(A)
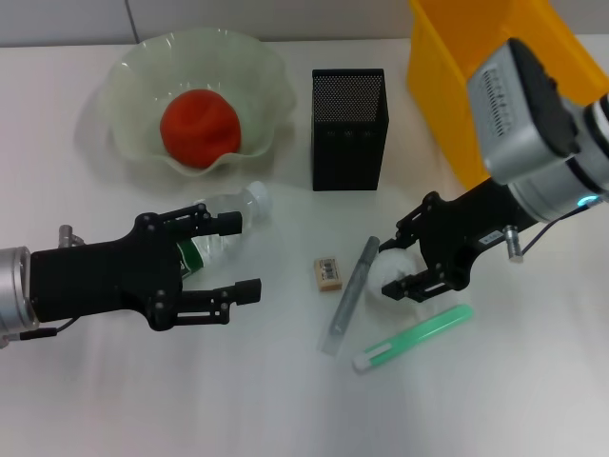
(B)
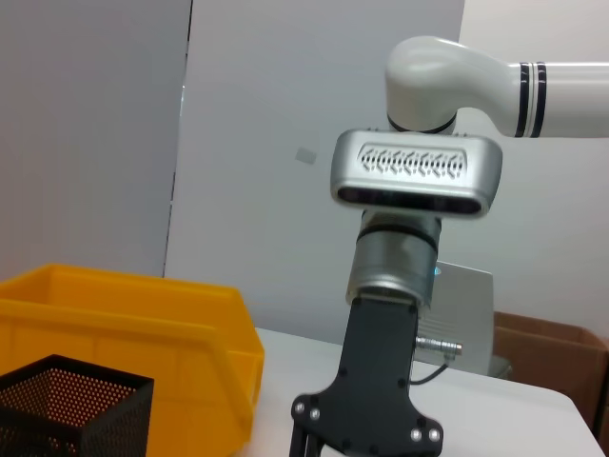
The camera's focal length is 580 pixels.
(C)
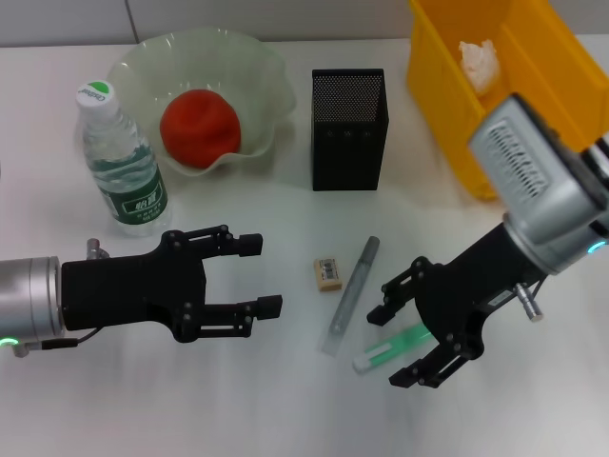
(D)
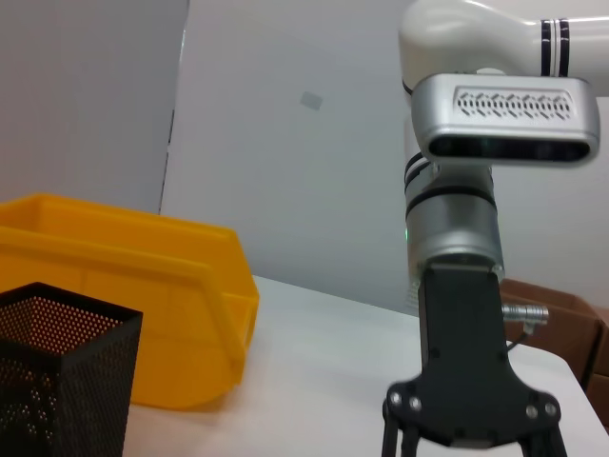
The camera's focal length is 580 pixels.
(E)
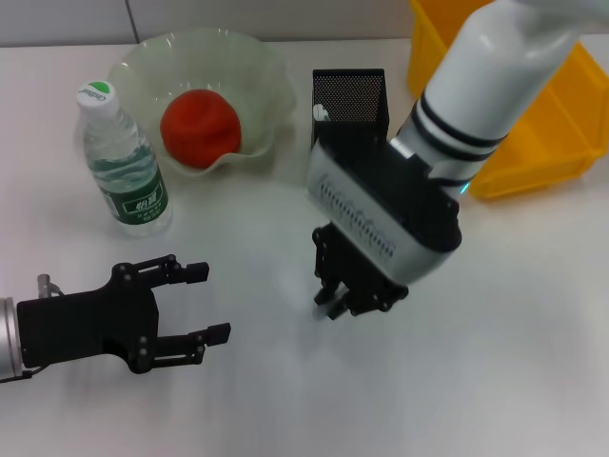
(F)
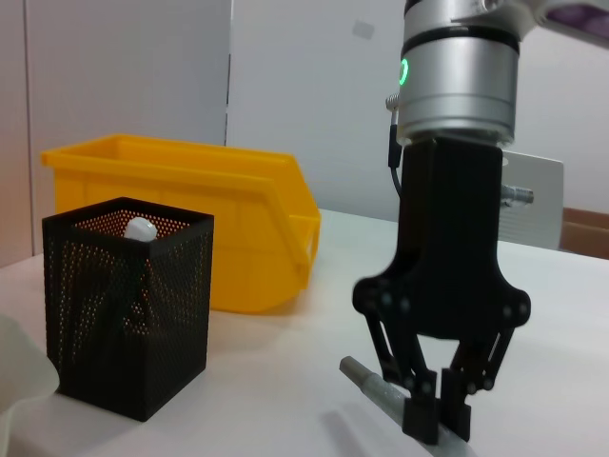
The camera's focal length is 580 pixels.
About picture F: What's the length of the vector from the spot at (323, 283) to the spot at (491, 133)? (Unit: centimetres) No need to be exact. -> 34
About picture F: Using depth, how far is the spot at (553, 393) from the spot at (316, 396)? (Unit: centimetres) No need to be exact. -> 18
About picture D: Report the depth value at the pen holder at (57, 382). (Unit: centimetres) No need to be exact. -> 27
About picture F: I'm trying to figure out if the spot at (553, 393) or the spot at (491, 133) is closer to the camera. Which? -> spot at (491, 133)
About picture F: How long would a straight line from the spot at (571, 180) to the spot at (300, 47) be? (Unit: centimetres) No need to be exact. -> 222
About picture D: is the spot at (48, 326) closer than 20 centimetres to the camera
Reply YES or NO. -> NO
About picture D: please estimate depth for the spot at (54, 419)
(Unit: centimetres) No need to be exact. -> 27
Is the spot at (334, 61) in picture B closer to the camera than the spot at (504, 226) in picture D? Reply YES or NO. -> YES
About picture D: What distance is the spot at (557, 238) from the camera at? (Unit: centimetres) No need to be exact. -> 277
